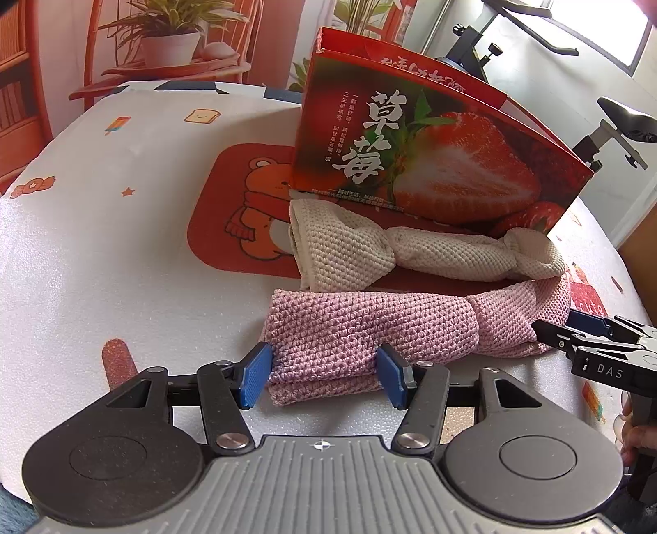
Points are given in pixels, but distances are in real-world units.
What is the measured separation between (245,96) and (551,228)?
453 millimetres

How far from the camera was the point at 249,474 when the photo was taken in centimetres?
4.9

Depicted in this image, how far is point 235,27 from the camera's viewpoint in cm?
53.5

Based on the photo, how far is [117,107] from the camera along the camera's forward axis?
1.056 ft

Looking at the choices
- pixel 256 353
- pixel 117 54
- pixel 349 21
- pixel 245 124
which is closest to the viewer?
pixel 256 353

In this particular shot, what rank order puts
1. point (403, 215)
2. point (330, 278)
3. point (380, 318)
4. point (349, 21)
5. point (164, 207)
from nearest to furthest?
point (380, 318)
point (330, 278)
point (164, 207)
point (403, 215)
point (349, 21)

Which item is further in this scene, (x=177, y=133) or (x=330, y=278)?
(x=177, y=133)

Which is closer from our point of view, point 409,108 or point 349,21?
point 409,108

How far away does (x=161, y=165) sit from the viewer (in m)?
0.25

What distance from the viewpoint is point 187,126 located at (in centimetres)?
30.9

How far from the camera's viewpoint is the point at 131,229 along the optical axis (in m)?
0.20

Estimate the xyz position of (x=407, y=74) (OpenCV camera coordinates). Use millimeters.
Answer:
(60, -144, 178)

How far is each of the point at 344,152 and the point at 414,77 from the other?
84 millimetres

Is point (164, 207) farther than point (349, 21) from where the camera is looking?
No

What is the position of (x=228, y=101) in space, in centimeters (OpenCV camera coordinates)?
(-13.6, -25.2, 37.4)

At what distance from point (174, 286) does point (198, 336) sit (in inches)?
1.57

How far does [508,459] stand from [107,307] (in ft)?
0.69

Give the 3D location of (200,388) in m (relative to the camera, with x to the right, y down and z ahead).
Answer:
(-0.037, 0.034, 0.083)

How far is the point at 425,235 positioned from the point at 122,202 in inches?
9.84

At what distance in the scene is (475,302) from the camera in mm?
193

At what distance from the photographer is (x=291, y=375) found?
0.466 feet

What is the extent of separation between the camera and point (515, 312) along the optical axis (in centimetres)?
20.0

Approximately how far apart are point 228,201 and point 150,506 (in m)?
0.24
